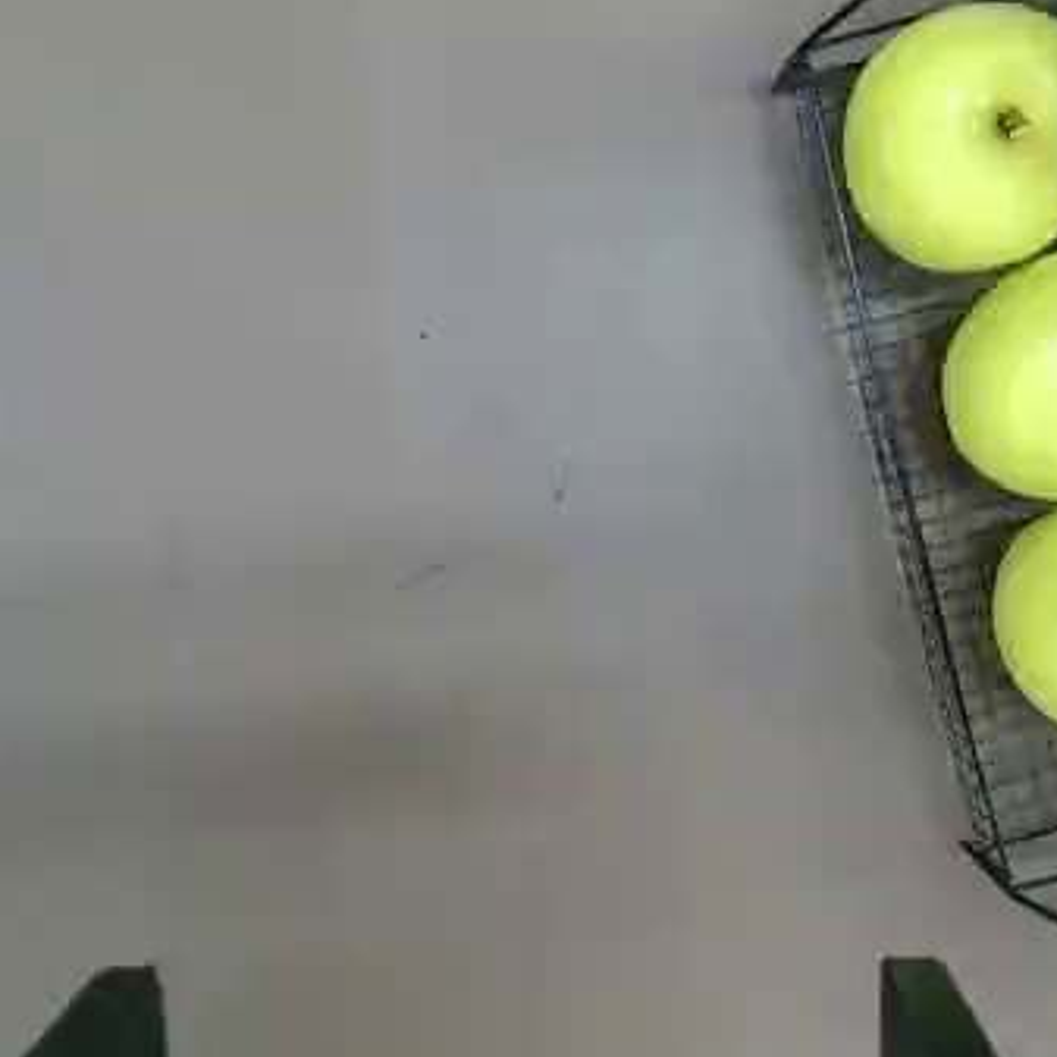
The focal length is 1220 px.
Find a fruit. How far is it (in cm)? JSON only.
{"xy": [977, 164], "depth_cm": 49.2}
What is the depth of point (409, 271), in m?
0.583
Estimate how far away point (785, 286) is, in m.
0.590
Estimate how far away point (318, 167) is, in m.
0.577
